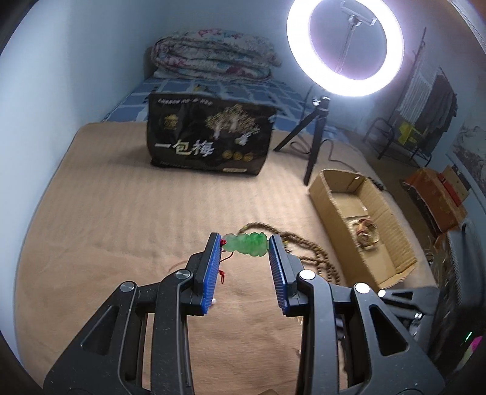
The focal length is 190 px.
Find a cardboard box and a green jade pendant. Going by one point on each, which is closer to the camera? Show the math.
Cardboard box: pixel (343, 196), depth: about 41.1 cm
Green jade pendant: pixel (254, 244), depth: about 11.8 cm
Comparison: 11.8 < 41.1
Answer: green jade pendant
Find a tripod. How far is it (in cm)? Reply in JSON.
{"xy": [321, 103], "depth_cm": 34.6}
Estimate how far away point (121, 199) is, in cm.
27.5
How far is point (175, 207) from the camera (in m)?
0.30
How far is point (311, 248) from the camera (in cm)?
29.7
